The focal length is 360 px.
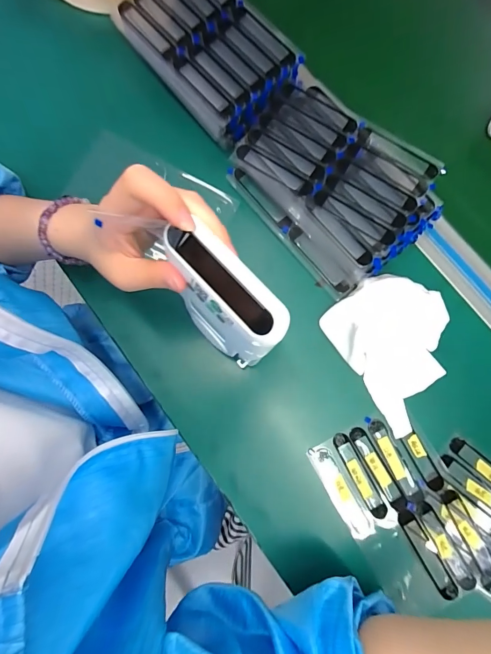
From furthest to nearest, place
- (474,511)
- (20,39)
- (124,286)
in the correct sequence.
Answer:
(20,39)
(474,511)
(124,286)

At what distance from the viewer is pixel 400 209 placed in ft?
1.061

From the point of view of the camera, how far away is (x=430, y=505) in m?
0.324

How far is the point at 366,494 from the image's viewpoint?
1.080ft

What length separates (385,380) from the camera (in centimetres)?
34.3

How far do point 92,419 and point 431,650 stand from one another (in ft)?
0.944

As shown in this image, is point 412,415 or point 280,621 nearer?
point 280,621

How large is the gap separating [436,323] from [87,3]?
1.674 ft

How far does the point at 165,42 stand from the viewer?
34.7 centimetres

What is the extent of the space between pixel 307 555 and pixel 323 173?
34.8 centimetres

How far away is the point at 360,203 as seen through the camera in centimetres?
32.6

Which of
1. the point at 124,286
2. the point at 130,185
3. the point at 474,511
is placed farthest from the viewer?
the point at 474,511

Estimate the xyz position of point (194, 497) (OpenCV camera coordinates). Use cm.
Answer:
(-5.8, 19.5, 41.4)

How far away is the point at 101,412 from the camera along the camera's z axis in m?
0.300

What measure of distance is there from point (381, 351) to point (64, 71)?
1.617 feet

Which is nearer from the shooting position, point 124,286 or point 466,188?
point 124,286

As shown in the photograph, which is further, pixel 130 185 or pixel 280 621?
pixel 280 621

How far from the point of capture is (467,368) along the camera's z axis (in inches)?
13.63

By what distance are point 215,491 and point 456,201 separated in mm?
421

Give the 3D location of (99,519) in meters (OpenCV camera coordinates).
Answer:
(-0.089, 0.117, 0.221)

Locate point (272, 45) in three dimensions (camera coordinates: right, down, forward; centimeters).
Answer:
(2.5, -26.4, 33.9)

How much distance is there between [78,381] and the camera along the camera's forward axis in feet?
0.930

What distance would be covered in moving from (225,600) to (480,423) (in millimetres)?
278
